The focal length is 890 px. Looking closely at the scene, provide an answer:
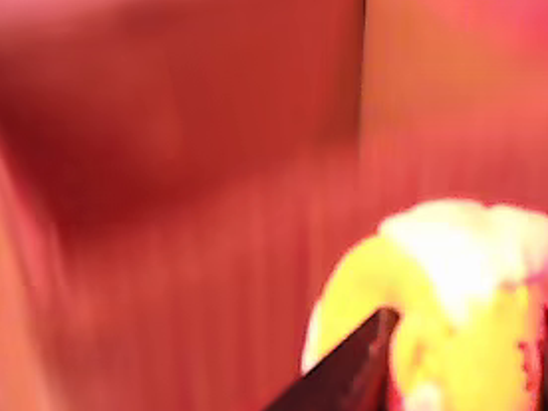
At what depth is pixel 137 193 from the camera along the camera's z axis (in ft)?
1.04

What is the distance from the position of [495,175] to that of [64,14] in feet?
0.43

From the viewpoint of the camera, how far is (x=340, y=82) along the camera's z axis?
1.079 ft

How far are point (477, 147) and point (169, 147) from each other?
0.12 m

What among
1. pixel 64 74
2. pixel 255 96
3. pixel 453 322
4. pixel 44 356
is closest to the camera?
pixel 453 322

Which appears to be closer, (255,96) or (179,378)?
(179,378)

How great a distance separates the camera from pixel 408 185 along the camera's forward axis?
21.9 cm

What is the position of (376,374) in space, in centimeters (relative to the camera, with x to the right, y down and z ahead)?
(1.2, 2.0, 10.8)

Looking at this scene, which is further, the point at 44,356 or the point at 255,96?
the point at 255,96

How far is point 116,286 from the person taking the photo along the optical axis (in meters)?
0.19

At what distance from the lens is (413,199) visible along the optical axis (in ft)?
0.73

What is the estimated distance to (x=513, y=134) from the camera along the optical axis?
0.23m

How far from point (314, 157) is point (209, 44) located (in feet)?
0.24

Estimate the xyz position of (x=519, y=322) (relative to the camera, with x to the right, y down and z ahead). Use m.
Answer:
(0.029, 0.014, 0.104)

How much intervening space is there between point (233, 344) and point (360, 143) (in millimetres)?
148

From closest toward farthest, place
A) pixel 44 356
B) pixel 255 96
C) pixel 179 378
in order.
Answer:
pixel 44 356, pixel 179 378, pixel 255 96

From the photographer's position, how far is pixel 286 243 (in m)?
0.21

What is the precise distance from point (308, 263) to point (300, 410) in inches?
4.69

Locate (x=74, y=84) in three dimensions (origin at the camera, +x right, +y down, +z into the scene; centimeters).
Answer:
(-5.9, -3.7, 27.9)

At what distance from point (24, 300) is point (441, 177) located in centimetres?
9.9

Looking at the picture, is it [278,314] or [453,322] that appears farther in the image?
[278,314]

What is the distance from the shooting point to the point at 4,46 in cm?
26.2

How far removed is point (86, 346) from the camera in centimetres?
19.7
